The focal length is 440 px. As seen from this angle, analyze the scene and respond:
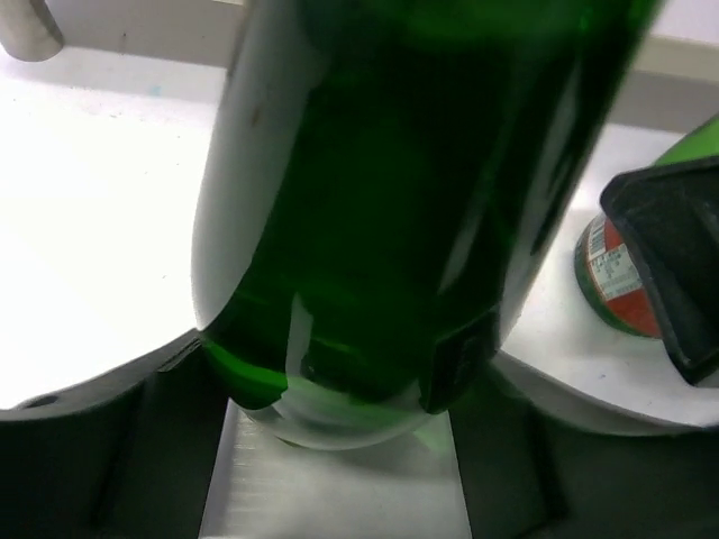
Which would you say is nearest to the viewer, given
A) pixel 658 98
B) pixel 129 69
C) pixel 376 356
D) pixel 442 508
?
pixel 376 356

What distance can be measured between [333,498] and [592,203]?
177 millimetres

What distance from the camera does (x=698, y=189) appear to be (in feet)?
0.40

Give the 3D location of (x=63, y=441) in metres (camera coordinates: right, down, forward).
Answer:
(-0.043, 0.025, 0.063)

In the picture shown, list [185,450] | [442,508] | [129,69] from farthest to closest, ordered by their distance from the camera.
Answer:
1. [129,69]
2. [442,508]
3. [185,450]

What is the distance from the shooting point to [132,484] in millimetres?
81

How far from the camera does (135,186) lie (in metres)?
0.18

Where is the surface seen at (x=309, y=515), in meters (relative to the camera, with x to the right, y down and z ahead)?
(-0.016, 0.080, 0.143)

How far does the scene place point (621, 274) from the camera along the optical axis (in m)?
0.17

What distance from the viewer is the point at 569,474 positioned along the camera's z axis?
0.184ft

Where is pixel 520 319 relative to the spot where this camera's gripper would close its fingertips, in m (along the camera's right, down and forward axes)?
(0.074, 0.002, 0.033)

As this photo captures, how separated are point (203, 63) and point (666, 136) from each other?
0.25m

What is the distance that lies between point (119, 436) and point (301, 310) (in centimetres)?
3.9

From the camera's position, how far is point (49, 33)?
193 mm

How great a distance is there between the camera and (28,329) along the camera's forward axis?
0.500 ft

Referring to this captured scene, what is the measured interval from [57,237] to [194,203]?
0.05m

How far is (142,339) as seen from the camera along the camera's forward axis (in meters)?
0.16

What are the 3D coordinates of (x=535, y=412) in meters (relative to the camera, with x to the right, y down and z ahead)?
(0.029, 0.023, 0.070)

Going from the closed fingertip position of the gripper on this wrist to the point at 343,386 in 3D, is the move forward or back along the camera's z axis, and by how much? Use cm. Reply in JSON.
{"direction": "back", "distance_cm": 6.2}

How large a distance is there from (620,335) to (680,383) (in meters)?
0.03

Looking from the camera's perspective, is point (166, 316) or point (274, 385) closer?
point (274, 385)

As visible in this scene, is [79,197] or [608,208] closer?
[608,208]

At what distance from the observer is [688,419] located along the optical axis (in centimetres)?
17.6

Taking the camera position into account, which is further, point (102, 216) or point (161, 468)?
point (102, 216)

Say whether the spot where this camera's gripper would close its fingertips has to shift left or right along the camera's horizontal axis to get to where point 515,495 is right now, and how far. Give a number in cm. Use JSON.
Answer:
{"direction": "right", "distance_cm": 3.3}

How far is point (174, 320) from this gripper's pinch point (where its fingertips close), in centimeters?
6.3

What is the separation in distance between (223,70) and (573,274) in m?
0.19
